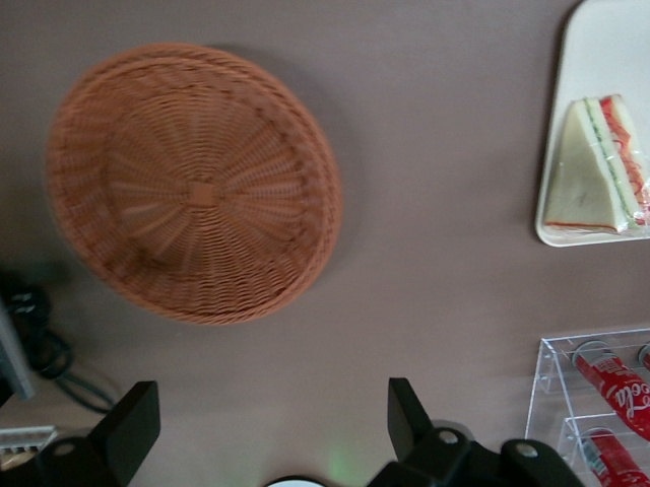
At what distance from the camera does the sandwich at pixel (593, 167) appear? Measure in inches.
15
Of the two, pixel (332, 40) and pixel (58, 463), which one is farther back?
pixel (332, 40)
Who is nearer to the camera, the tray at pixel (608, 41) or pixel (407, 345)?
tray at pixel (608, 41)
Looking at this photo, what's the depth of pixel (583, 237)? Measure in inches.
19
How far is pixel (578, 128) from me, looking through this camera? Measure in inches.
16
